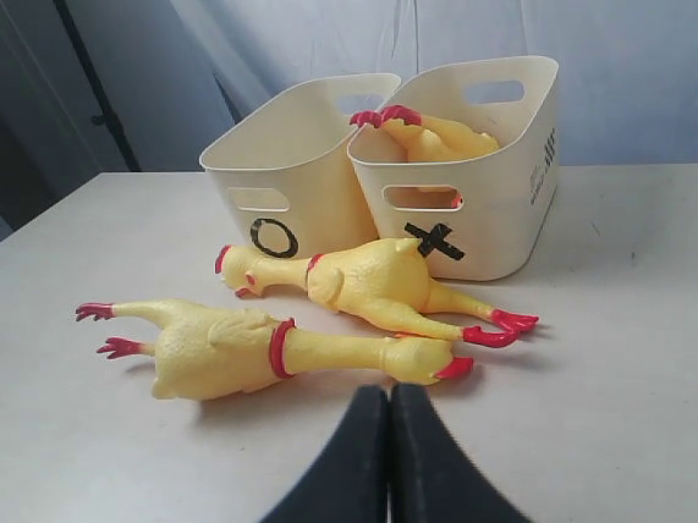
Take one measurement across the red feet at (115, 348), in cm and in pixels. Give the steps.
Actual span ≈ 4.0 cm
Endpoints: (100, 348), (141, 348)
Span in pixels = 141 − 100 = 41 px
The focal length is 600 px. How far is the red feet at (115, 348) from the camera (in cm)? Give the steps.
Distance from the camera = focal length × actual span / span in pixels = 600 × 4.0 / 41 = 58.5 cm
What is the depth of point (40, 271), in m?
0.88
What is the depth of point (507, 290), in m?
0.59
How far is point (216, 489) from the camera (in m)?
0.48
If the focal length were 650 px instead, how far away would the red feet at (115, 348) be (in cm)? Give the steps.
Distance from the camera = focal length × actual span / span in pixels = 650 × 4.0 / 41 = 63.4 cm
